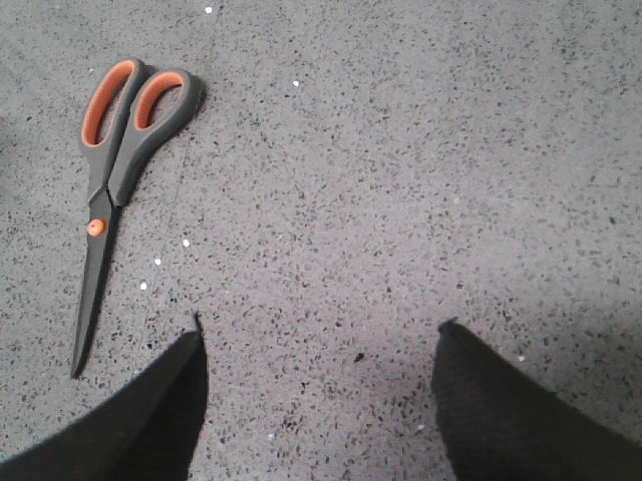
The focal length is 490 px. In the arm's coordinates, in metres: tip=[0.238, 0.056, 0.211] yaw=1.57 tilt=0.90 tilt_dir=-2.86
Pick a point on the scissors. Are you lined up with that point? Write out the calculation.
Scissors: at (118, 157)
Where the gripper would land if lowered straight down: (410, 413)
Gap right in the image: about -0.154 m
Gap up in the image: about 0.154 m
Image right, in the arm's axes = (cos(yaw), sin(yaw)) = (cos(1.57), sin(1.57)) = (0.001, 1.000)
Image up, in the arm's axes = (-sin(yaw), cos(yaw)) = (-1.000, 0.001)
Move = gap right * image right + gap up * image up = -0.154 * (0.001, 1.000) + 0.154 * (-1.000, 0.001) = (-0.154, -0.154) m
Target = tip + move = (0.238, 0.056) + (-0.154, -0.154) = (0.084, -0.098) m
Length of the move = sqrt((-0.154)^2 + (-0.154)^2) = 0.218 m
Lined up (within 0.02 m)? 0.218 >= 0.02, so no
